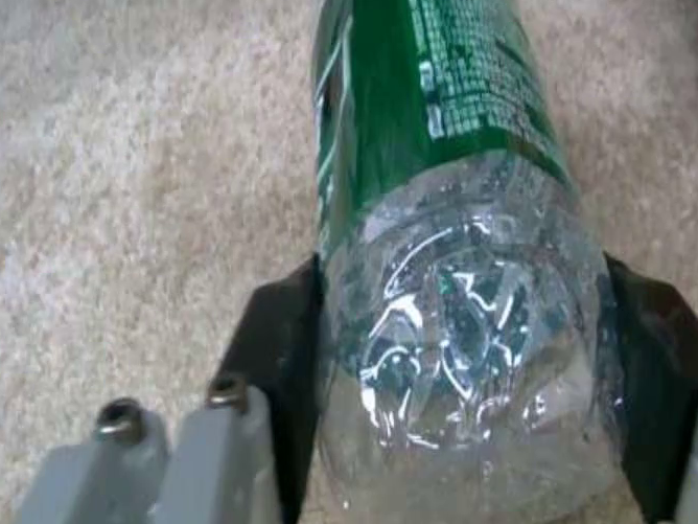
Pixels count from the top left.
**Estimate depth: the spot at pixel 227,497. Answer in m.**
Depth: 0.068 m.

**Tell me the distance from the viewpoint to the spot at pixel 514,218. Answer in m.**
The camera is 0.091 m from the spot at pixel 514,218.

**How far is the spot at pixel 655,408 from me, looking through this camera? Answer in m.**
0.081 m, roughly.

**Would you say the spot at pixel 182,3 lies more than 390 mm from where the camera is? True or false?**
false

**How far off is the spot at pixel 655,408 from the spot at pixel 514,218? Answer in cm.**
I'd say 3.5 cm.

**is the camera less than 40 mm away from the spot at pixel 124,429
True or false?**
false

